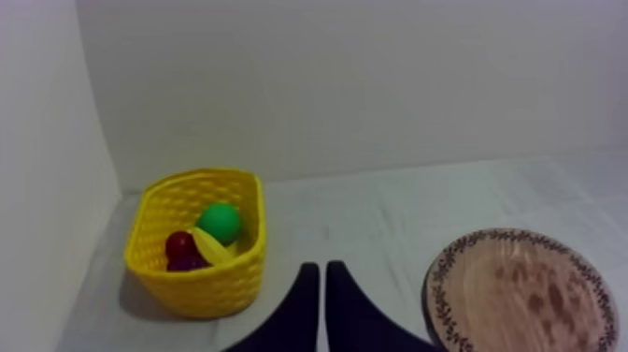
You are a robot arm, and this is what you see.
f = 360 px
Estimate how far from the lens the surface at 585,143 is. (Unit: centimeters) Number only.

75

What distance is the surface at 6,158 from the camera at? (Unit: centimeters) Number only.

36

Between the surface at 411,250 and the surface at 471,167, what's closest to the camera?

surface at 411,250

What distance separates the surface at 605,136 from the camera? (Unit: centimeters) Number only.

75

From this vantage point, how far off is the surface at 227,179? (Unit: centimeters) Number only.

57

